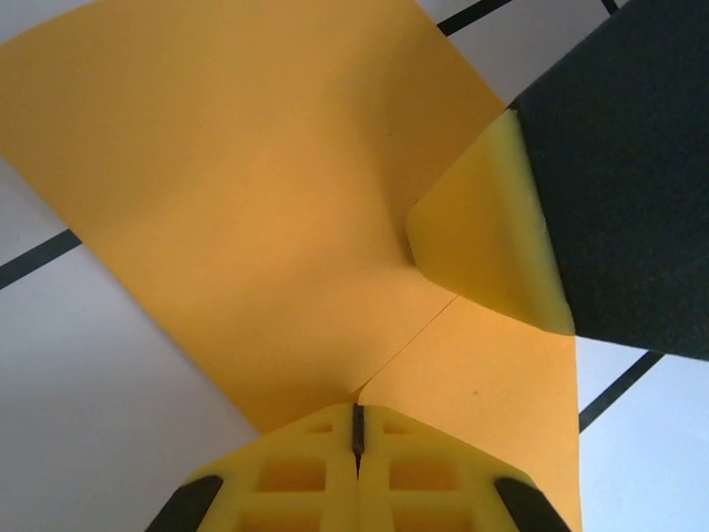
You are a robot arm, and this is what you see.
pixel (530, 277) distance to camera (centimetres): 6.5
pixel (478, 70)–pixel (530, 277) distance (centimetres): 6.9
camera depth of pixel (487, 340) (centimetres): 10.3
